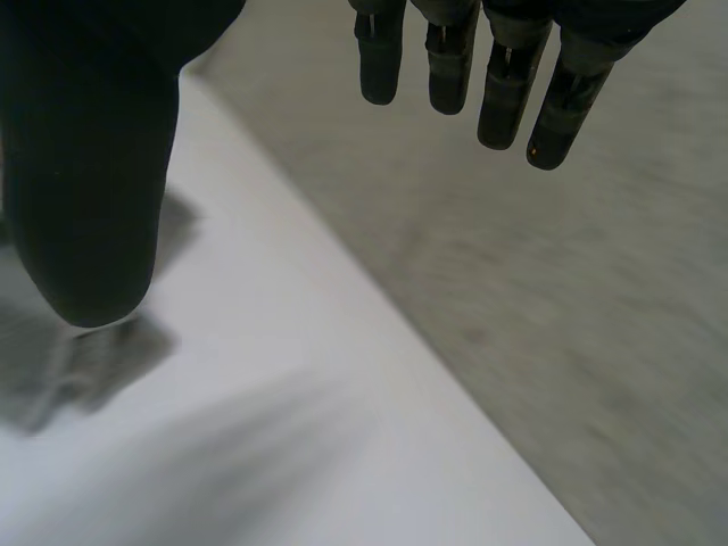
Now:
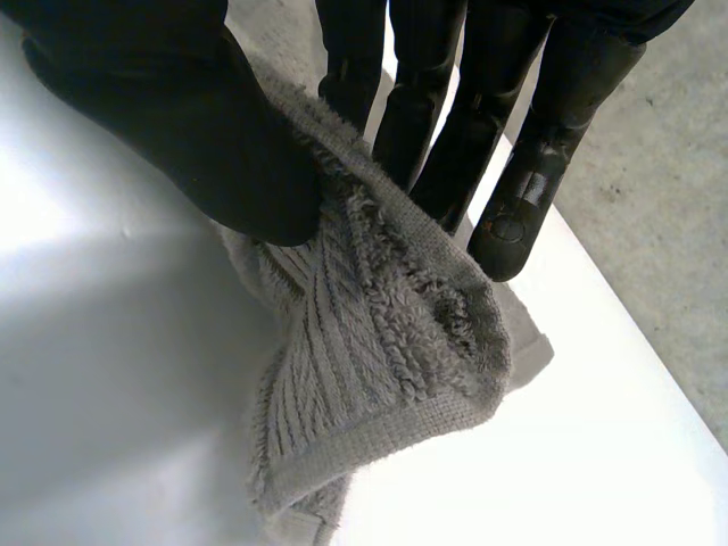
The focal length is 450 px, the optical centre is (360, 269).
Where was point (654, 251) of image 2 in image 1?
[518, 385]
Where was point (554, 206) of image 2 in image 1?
[429, 349]
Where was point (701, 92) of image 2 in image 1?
[520, 248]
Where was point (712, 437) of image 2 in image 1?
out of view
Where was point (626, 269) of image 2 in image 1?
[499, 402]
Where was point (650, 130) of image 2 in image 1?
[491, 279]
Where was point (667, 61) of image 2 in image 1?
[490, 224]
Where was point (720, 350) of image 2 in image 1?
[593, 473]
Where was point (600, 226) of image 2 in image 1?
[470, 365]
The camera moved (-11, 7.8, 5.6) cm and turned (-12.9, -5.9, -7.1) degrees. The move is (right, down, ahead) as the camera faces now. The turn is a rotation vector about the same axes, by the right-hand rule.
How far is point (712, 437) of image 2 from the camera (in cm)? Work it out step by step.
Match in image 1: out of view, so can't triangulate
Depth by eye ≈ 58.6 cm
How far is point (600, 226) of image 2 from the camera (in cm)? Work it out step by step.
Match in image 1: (470, 365)
Lens distortion: small
With the camera's turn undone = (470, 365) rotated by (12.9, 5.9, 7.1) degrees = (510, 279)
Shift in x = 510 − 600 = -90 px
Pixels from centre = 510 − 360 = 150 px
Depth = (focal length × move right − pixels from centre × move ahead) ÷ shift = (450 × (-11) − 150 × 5.6) ÷ (-90) = (-4950 − 840) ÷ (-90) = -5790 ÷ (-90) = 64.3 cm
